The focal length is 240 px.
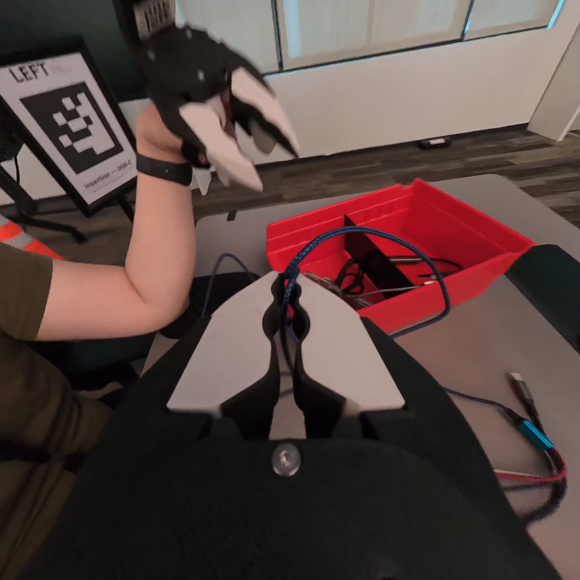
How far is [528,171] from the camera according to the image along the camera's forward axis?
1.974 m

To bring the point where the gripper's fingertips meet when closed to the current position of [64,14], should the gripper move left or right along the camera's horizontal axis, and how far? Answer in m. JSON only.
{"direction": "left", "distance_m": 0.780}

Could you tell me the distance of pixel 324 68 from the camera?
2.106m

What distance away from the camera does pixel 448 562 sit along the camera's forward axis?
0.125 ft

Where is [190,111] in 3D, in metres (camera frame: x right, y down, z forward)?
(-0.086, -0.154, 0.211)

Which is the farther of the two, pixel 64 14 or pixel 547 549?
pixel 64 14

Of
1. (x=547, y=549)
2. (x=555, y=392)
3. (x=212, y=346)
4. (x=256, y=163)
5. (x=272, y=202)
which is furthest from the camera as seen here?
(x=256, y=163)

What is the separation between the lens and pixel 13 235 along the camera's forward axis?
4.253 ft

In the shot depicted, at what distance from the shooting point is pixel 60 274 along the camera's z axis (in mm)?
306

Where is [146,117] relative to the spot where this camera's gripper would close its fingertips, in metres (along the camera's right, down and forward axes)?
(-0.149, -0.173, 0.110)

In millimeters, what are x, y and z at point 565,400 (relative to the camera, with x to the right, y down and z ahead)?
(303, 122, 268)

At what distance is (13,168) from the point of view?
1.931 meters

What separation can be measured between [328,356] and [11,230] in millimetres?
1944

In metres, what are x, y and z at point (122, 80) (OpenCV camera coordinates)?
(-0.667, -0.836, 0.971)

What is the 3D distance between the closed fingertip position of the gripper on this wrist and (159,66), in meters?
0.221

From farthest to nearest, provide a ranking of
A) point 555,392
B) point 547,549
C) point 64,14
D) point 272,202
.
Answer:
point 272,202 > point 64,14 > point 555,392 > point 547,549

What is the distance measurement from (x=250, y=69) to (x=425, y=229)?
36.4 cm

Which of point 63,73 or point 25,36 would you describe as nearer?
point 63,73

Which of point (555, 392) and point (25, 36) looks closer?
point (555, 392)

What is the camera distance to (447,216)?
38.8 cm

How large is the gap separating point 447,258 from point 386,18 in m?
2.689

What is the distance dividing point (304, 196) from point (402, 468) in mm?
2285

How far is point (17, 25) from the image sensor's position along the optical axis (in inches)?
33.61

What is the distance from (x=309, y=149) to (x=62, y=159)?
95.64 inches

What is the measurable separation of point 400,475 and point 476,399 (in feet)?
1.009

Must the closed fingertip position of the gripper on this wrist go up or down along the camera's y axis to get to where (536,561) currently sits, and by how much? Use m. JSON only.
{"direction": "down", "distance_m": 0.053}

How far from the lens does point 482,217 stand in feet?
1.100
